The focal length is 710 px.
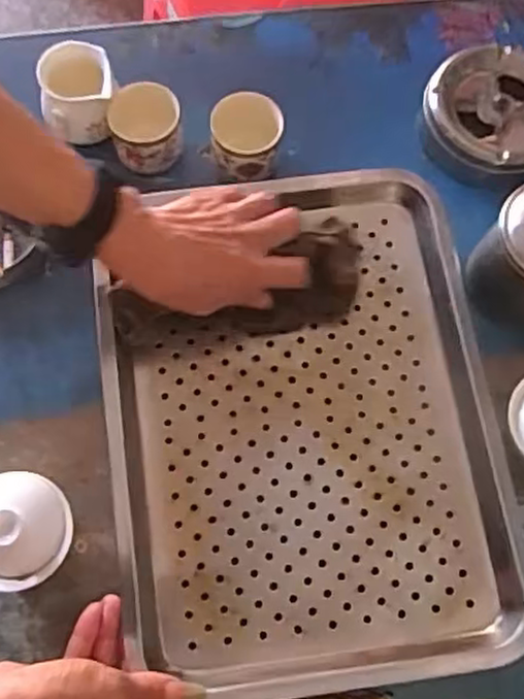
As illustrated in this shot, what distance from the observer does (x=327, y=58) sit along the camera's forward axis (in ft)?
2.262

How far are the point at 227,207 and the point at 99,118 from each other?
16.5 centimetres

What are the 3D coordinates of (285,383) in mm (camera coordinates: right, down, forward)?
(18, 26, 555)

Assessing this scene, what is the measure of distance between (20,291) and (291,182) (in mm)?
242

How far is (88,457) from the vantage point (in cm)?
55.6

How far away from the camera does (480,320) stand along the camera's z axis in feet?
2.007

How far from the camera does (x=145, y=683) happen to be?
0.452 m

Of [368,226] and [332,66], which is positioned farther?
[332,66]

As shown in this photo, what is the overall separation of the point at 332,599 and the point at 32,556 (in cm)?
21.5

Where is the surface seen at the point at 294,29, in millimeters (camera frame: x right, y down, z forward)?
(31, -305, 684)

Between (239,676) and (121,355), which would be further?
(121,355)

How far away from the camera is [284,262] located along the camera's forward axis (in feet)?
1.724

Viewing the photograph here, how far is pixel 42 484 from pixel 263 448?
163mm

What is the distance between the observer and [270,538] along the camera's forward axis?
0.516 meters

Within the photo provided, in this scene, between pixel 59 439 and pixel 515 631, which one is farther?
pixel 59 439

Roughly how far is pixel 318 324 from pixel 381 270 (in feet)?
0.232

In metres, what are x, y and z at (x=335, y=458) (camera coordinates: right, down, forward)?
(0.056, 0.082, 0.539)

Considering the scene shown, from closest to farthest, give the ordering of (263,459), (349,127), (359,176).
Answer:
(263,459) → (359,176) → (349,127)

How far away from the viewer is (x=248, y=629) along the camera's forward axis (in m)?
0.496

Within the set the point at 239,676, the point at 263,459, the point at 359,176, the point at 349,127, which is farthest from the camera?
the point at 349,127

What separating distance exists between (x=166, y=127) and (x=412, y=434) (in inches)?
12.55

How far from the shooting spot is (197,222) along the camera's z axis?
50.2cm

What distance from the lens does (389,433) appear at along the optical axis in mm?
545
